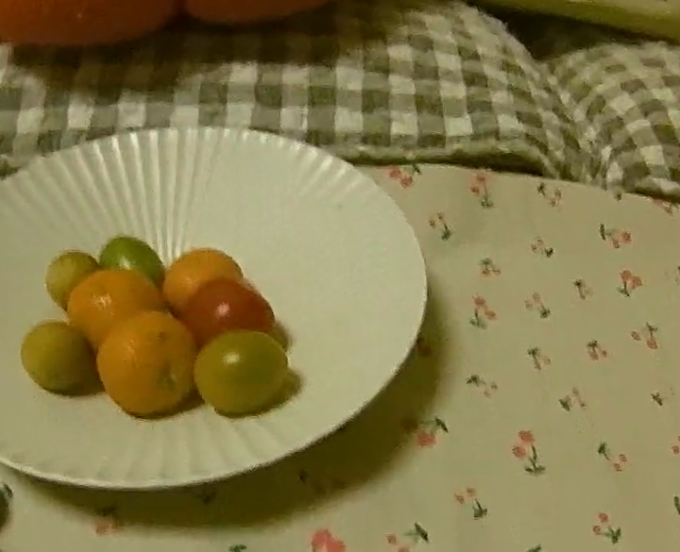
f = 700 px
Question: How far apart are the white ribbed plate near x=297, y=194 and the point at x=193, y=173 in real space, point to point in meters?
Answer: 0.057

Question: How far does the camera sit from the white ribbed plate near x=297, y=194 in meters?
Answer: 0.334

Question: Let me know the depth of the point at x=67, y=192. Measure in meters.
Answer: 0.331

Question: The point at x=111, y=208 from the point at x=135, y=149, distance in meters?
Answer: 0.037

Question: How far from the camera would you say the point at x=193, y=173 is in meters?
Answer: 0.349

